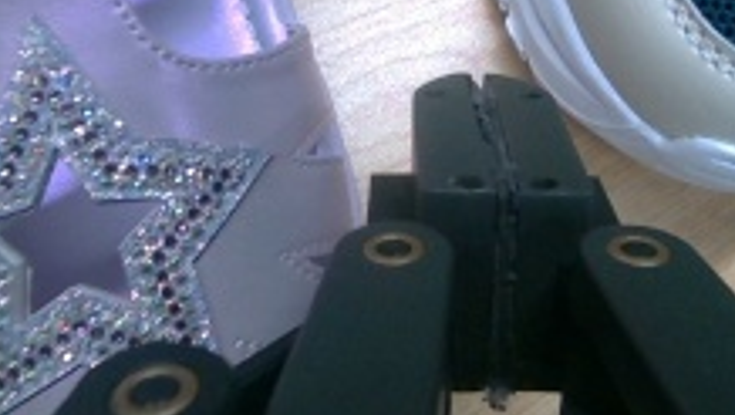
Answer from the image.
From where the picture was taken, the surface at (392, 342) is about 64 millimeters away.
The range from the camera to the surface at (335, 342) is 64 millimeters.
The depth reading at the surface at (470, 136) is 93 millimeters.
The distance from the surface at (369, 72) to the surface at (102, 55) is 61 millimeters.
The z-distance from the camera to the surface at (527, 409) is 142 millimeters.
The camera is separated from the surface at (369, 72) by 152 millimeters.
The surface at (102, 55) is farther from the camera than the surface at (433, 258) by 30 millimeters.
